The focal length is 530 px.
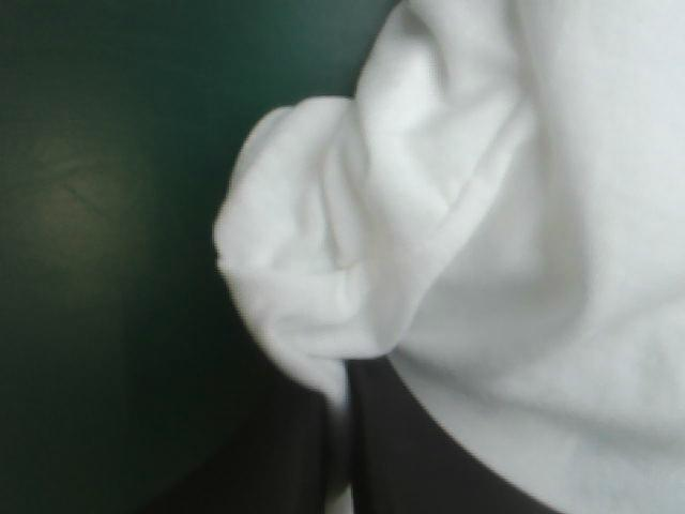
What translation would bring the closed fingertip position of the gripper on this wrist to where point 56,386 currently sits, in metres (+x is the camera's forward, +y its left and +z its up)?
(0.000, 0.065, -0.003)

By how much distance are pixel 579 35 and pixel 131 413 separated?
0.124 metres

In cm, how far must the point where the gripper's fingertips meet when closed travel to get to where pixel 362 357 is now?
2.0

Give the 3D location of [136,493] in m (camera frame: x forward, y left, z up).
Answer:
(0.126, 0.047, -0.062)

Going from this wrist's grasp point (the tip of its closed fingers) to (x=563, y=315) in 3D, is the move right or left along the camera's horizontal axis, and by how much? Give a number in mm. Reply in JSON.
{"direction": "right", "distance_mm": 44}

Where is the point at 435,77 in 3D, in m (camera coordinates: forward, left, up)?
(0.107, -0.020, 0.031)

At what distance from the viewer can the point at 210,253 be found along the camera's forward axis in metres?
0.115

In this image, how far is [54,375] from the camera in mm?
120

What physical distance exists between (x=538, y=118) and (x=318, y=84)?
0.147 ft

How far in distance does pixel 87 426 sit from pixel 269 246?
0.202ft

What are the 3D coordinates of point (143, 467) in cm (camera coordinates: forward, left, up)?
(12.5, 4.5, -5.5)

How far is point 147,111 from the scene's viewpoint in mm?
109

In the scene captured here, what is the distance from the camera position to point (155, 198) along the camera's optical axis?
0.112 m

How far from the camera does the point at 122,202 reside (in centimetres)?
11.2

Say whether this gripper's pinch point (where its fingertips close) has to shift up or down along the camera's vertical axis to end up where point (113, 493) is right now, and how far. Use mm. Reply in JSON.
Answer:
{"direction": "down", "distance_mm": 30}

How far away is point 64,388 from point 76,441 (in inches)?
0.52

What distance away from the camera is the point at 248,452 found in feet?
0.236

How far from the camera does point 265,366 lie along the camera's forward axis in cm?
12.1

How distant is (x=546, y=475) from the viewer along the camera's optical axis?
121 mm

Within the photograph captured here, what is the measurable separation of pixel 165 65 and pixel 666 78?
100 millimetres

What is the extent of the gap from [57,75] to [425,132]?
0.074 meters

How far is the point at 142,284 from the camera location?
0.116 m
